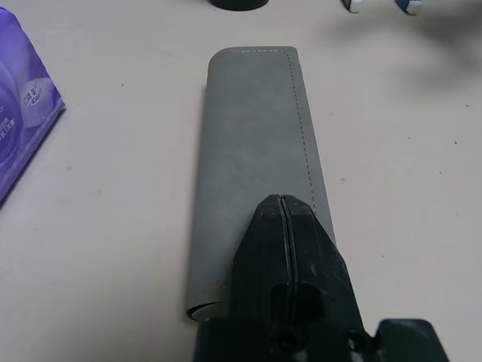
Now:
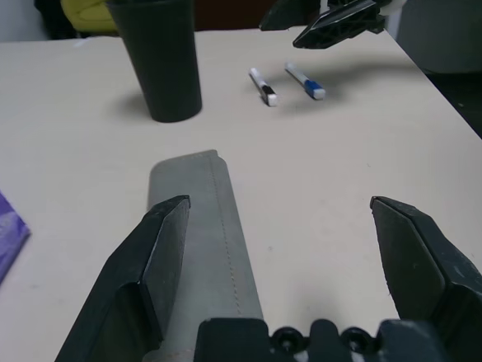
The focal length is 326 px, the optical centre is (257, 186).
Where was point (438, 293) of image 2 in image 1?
on the gripper
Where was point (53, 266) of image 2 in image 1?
[91, 151]
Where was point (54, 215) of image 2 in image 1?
[93, 93]
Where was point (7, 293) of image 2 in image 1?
[39, 172]
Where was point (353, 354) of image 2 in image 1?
on the gripper
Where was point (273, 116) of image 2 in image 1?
[353, 25]
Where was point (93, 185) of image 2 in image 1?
[138, 66]
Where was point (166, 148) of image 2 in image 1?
[224, 38]
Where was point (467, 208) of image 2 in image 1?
out of view
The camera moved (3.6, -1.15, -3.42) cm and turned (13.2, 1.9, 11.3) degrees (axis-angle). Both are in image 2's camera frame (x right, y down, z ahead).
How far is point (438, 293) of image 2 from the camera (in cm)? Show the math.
Match in image 1: it moves with the camera, so can't triangulate
Estimated depth ≈ 7.8 cm
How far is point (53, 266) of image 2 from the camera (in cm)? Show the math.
Match in image 1: (91, 151)
Lens distortion: small
Corrected for the turn = (91, 151) rotated by (-13.2, -1.9, -11.3) degrees = (79, 262)
Shift in x = 79 − 53 = 26 px
Pixels from centre = 79 − 257 = -178 px
Depth = (focal length × move right − pixels from centre × move ahead) ÷ shift = (326 × 3.6 − (-178) × (-3.42)) ÷ 26 = (1173.6 − 608.76) ÷ 26 = 564.84 ÷ 26 = 21.7 cm
